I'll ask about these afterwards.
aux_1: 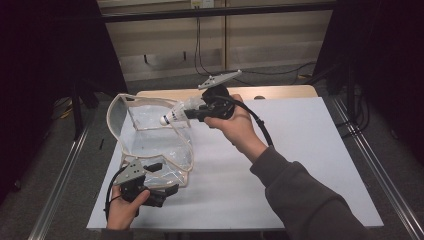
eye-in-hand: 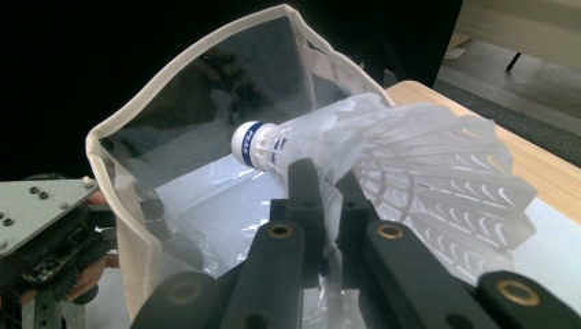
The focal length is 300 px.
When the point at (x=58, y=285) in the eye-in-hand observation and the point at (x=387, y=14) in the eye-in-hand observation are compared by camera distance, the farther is the point at (x=387, y=14) in the eye-in-hand observation.
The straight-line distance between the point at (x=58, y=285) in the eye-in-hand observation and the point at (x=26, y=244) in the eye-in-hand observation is 4.1 cm.
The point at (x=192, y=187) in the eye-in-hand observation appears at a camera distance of 42.0 cm.
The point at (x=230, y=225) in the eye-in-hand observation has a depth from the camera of 37.4 cm.
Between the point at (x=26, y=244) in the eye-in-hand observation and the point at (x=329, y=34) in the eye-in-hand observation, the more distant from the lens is the point at (x=329, y=34) in the eye-in-hand observation.
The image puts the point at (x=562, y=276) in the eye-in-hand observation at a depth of 28.3 cm.
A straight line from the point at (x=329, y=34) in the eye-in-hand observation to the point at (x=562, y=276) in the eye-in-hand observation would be 124.2 cm long.
